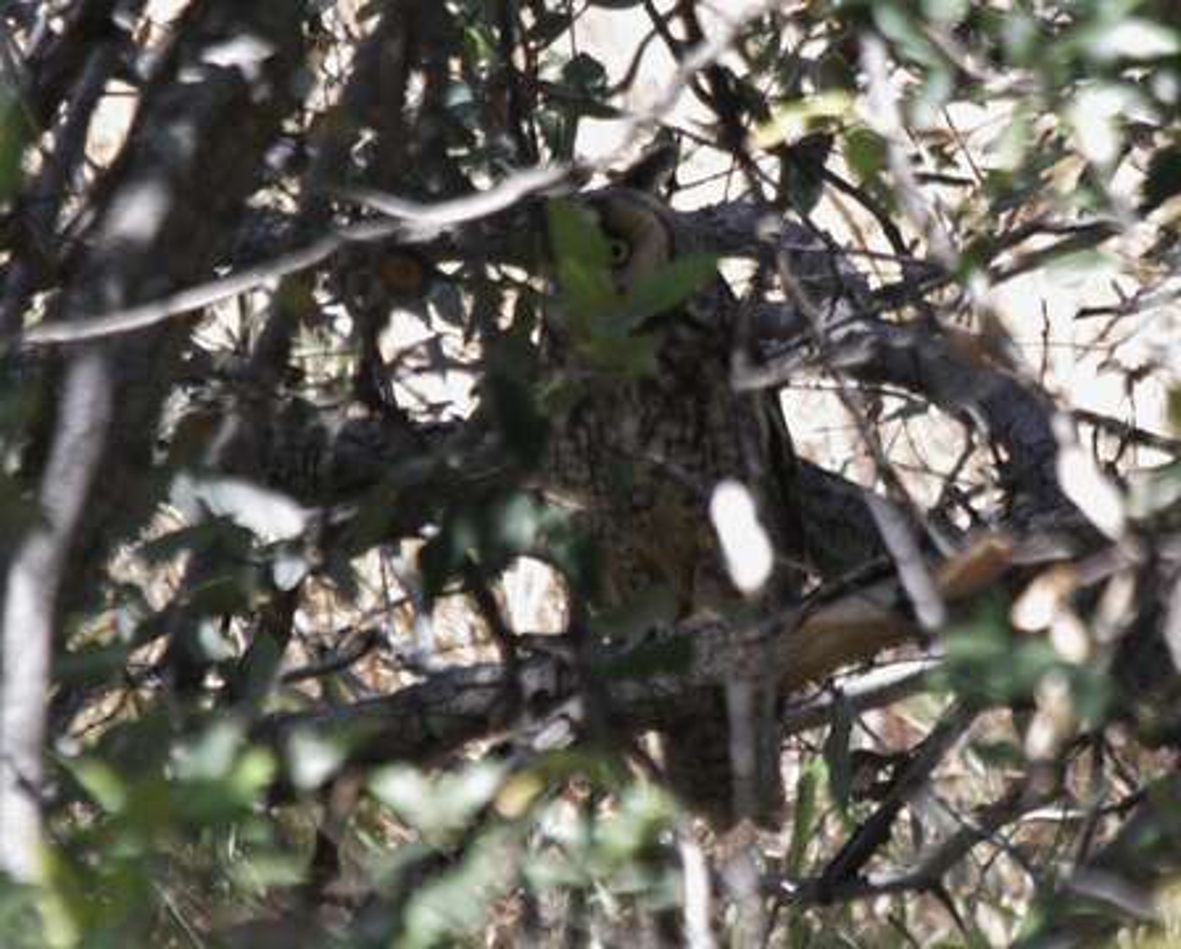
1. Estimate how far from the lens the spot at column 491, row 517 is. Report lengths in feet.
5.0 ft
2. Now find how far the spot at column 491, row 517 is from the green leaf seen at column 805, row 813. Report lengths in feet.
0.8 ft
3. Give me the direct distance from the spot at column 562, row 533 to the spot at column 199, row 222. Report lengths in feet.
0.6 ft
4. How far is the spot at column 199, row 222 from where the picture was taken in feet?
5.1 ft
